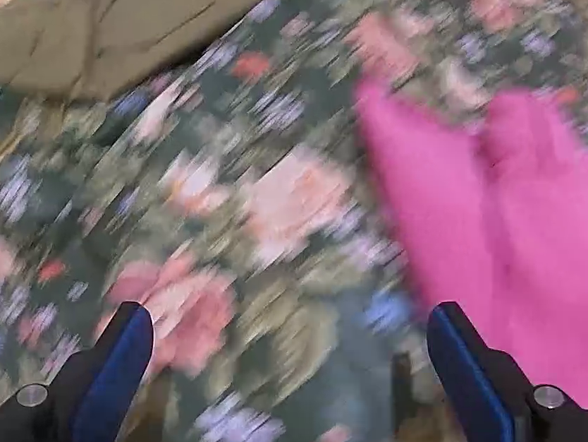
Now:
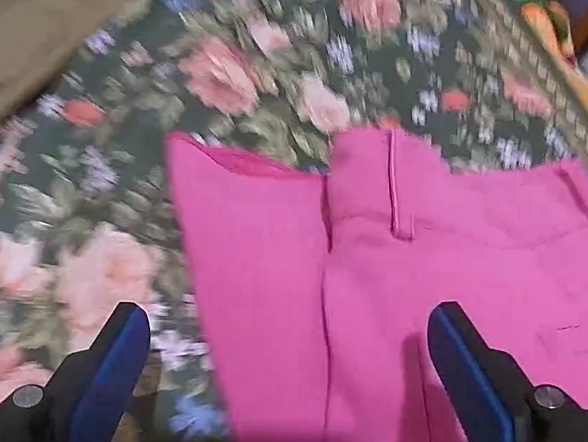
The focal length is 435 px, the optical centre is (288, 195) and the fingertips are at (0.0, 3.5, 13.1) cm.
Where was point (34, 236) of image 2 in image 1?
[216, 158]
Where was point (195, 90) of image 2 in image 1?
[356, 56]
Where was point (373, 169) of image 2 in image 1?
[522, 126]
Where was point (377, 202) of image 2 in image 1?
[527, 146]
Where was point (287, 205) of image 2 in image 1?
[452, 147]
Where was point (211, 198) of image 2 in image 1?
[392, 133]
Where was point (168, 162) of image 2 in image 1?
[353, 103]
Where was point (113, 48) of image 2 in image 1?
[274, 15]
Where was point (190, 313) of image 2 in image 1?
[382, 221]
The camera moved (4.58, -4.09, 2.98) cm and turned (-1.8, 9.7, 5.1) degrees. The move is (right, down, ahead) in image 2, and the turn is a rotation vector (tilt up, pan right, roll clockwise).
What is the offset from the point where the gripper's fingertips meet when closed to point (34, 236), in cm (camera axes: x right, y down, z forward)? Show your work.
Match in image 1: (216, 158)
Lens distortion: too large to triangulate
Depth ≈ 19.1 cm
Right of the camera ≈ -12.8 cm
Down from the camera ≈ 2.1 cm
From the fingertips = (right, down, depth) - fingertips = (-12.8, 2.1, 19.1) - (0.0, 3.5, 13.1) = (-12.8, -1.4, 6.0) cm
Between the fingers? no
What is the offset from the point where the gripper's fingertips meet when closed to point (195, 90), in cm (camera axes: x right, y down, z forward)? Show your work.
Match in image 1: (356, 56)
Lens distortion: too large to triangulate
Depth ≈ 24.0 cm
Right of the camera ≈ -5.3 cm
Down from the camera ≈ -6.0 cm
From the fingertips = (right, down, depth) - fingertips = (-5.3, -6.0, 24.0) - (0.0, 3.5, 13.1) = (-5.3, -9.5, 10.9) cm
Between the fingers? no
